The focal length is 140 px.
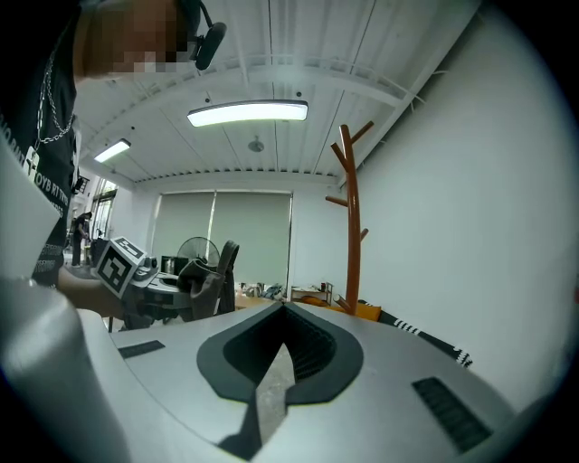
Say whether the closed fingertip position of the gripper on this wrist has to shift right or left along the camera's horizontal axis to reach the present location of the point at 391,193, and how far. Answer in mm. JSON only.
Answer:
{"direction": "right", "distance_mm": 1207}

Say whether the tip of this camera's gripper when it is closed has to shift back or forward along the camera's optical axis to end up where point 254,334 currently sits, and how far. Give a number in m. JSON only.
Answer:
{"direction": "back", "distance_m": 0.033}

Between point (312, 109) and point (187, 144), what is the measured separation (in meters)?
1.938

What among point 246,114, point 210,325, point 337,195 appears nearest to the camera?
point 210,325

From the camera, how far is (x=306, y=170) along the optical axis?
2.553 m

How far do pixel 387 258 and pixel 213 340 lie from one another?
5.812 feet

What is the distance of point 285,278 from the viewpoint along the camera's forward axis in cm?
256.5

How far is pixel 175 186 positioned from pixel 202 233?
1.379 m

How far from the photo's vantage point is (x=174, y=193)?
269.7 cm

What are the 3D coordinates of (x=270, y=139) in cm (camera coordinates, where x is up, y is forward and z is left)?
(137.1, 176.0, 28.0)

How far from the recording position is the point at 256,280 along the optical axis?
254.7 centimetres

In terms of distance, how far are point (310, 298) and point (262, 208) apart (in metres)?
1.948

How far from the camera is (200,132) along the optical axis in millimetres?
1481

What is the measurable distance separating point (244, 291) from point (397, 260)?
2431 mm

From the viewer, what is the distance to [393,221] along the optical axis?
1.326 metres

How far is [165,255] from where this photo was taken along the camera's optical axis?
2.533 metres

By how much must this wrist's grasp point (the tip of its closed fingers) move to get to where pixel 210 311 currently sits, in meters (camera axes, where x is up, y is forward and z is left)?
(-0.074, 0.080, 0.121)

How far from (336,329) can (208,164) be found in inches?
120.92

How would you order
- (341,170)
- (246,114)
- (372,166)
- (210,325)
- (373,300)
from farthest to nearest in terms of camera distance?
(341,170)
(372,166)
(373,300)
(246,114)
(210,325)

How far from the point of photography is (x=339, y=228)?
2.571m

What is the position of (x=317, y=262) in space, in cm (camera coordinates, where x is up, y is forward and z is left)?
(-53.9, 245.8, -51.3)

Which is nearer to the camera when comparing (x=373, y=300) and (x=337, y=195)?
(x=373, y=300)

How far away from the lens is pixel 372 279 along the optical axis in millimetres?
1587

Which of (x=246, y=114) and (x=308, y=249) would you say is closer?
(x=246, y=114)

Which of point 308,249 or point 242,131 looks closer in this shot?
point 242,131

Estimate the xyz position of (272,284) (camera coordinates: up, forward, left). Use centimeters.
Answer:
(-98.6, 254.2, 31.8)

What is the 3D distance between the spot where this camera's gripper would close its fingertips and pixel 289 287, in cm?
245.2
